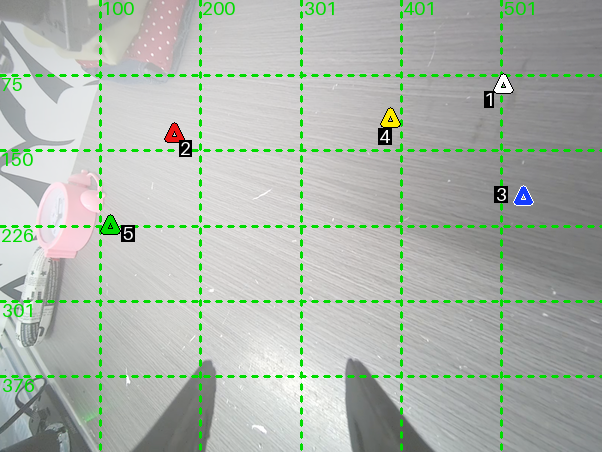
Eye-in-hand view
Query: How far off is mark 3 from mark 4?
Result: 11.0cm
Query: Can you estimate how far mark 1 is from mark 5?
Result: 48.7cm
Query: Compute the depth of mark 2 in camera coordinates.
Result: 33.9cm
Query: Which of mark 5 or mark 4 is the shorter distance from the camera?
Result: mark 4
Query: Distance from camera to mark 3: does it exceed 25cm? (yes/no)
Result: no
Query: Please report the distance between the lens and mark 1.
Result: 20.0cm
